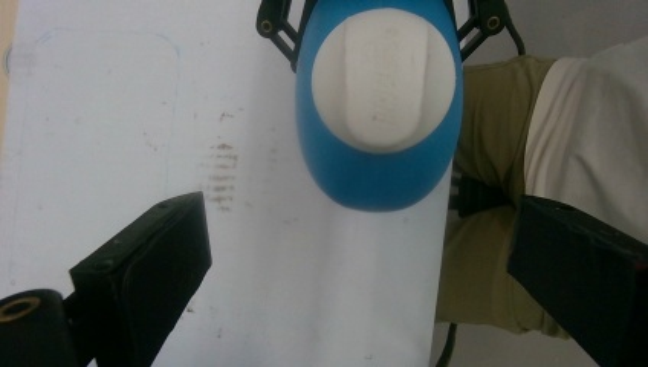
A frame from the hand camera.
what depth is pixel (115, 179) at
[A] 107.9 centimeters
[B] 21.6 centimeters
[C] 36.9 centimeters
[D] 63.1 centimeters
C
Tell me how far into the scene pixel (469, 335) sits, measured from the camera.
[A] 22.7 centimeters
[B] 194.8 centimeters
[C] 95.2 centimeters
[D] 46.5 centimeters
C
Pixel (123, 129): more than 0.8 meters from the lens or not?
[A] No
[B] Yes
A
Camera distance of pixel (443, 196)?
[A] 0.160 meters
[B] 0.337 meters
B
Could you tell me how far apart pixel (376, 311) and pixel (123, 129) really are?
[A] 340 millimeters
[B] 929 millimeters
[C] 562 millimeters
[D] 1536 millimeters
A
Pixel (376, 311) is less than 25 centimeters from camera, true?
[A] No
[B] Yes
A
